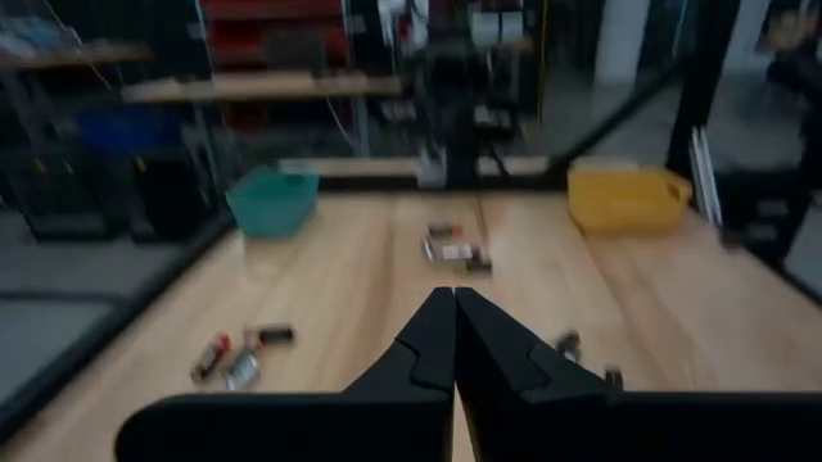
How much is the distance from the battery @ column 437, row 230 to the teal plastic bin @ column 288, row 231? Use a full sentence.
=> A string stretched from the battery @ column 437, row 230 to the teal plastic bin @ column 288, row 231 would measure 8.6in.
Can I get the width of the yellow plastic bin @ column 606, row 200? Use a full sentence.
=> From the image, the width of the yellow plastic bin @ column 606, row 200 is estimated at 6.2in.
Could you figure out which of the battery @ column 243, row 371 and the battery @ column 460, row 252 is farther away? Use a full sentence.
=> Of the battery @ column 243, row 371 and the battery @ column 460, row 252, the one farther from the camera is the battery @ column 460, row 252.
